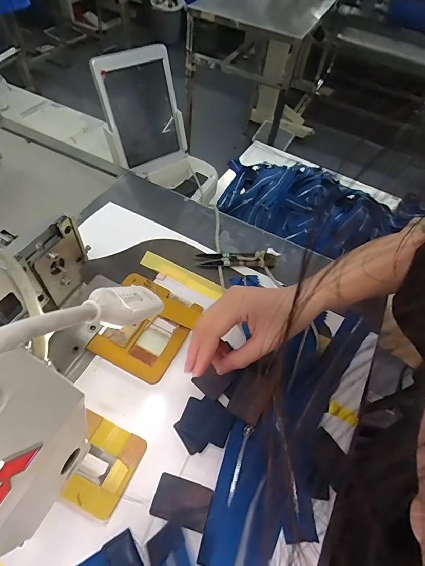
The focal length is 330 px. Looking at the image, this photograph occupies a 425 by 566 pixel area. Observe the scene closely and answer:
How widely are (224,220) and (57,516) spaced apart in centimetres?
41.5

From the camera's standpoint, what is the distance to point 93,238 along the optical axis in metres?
0.52

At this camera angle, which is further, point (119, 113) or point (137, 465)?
point (119, 113)

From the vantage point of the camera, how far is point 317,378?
1.254 ft

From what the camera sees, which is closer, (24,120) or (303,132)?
(24,120)

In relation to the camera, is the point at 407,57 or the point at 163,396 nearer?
the point at 163,396

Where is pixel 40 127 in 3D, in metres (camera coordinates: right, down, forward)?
(-0.442, -0.400, 0.846)

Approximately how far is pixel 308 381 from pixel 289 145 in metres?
2.05

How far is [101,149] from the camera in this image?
778 mm

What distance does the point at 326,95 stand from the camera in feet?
8.13

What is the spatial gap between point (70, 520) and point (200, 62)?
82.15 inches

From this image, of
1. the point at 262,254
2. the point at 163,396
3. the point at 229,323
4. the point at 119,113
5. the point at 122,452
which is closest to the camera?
the point at 229,323

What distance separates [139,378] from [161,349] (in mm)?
41

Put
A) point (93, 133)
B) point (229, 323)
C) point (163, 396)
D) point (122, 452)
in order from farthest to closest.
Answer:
1. point (93, 133)
2. point (163, 396)
3. point (122, 452)
4. point (229, 323)

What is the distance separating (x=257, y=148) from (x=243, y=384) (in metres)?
0.85

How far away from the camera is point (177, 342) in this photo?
0.39m

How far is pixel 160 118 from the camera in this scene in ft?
2.20

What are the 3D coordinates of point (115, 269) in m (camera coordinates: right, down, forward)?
(-0.130, -0.018, 0.439)

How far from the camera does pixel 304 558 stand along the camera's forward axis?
0.32 meters

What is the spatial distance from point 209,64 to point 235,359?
1.95 metres

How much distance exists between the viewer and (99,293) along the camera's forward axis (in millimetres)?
193

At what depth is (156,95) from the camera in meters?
0.64

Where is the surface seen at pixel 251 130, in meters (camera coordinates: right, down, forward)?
(0.268, -1.051, 2.269)
